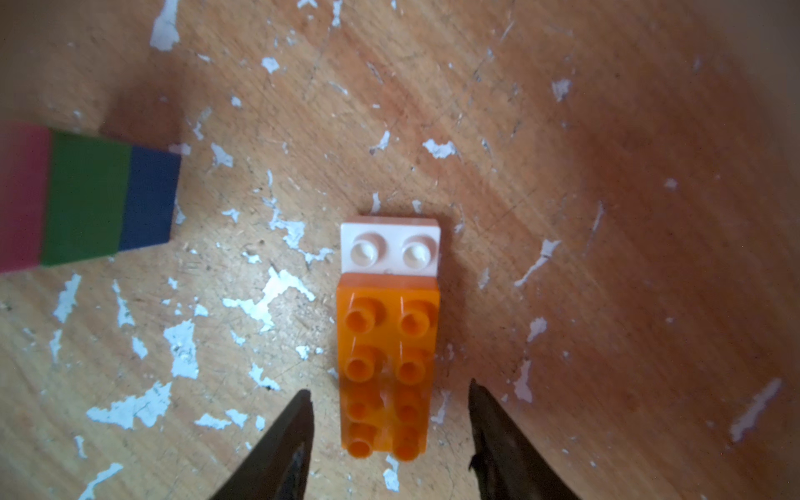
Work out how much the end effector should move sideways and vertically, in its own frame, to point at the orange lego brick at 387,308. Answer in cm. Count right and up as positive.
-0.2, 3.3
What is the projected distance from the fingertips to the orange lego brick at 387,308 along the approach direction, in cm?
0.6
